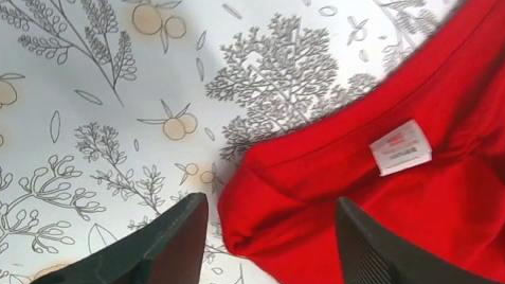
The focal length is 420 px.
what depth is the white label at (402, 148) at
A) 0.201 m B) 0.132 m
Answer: A
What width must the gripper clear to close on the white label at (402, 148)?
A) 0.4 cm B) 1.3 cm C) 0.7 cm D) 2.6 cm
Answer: D
